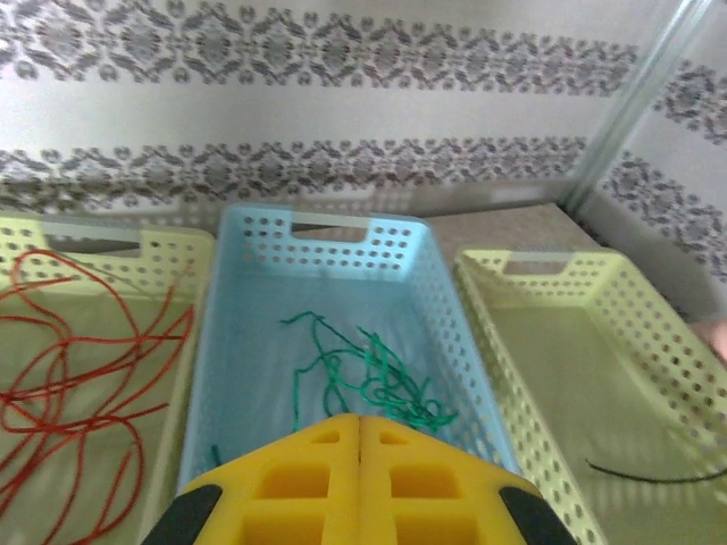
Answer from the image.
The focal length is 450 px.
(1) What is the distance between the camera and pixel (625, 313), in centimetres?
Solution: 48.7 cm
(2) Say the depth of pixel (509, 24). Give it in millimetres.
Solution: 500 mm
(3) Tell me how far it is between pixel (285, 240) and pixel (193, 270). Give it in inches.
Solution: 3.8 in
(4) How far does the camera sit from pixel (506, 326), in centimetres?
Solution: 49.4 cm
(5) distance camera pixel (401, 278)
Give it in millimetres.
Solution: 506 mm
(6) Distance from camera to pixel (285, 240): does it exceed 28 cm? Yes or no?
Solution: yes
